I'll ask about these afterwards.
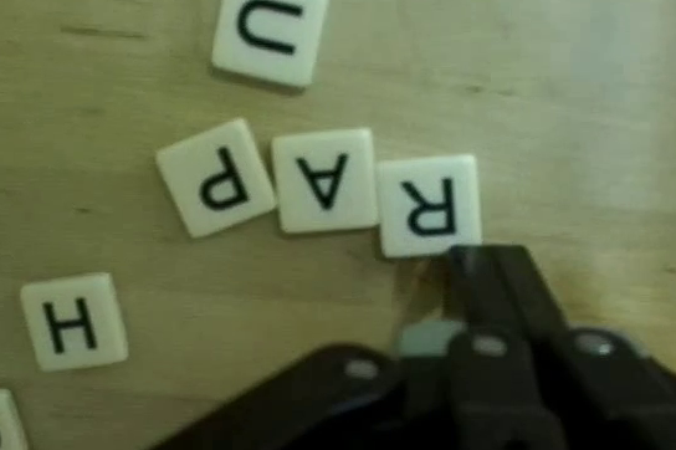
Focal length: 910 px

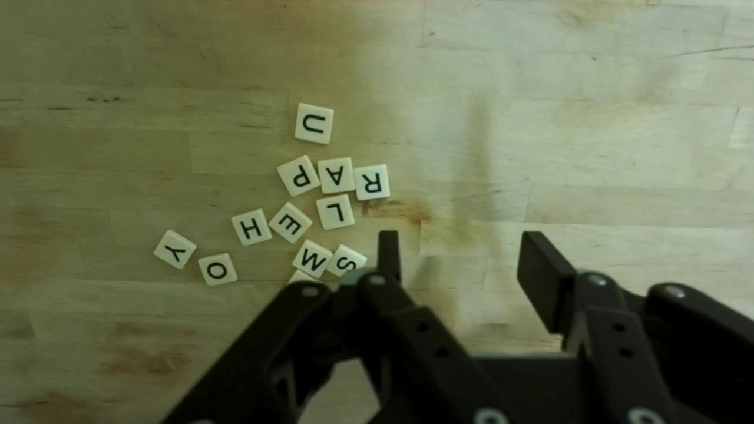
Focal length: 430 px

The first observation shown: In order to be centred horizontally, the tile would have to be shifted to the right.
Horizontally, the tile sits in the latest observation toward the left.
